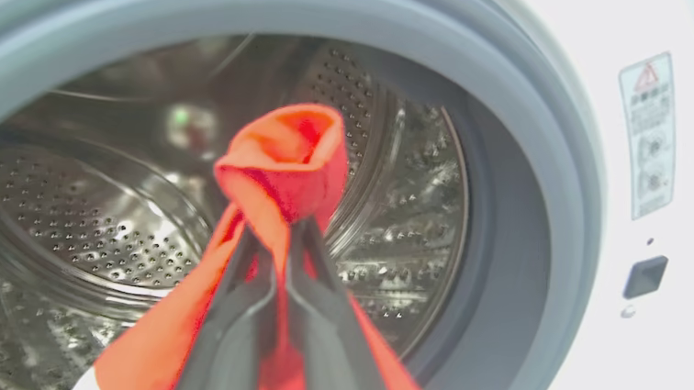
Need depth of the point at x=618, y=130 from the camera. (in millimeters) 203 mm.
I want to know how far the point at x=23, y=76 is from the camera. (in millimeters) 118 mm.
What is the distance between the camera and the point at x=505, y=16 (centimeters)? 15.7 cm.
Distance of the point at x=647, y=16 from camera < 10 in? Yes.
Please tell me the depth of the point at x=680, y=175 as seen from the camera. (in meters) 0.225 m.
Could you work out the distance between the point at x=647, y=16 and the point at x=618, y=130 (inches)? 1.8 in.
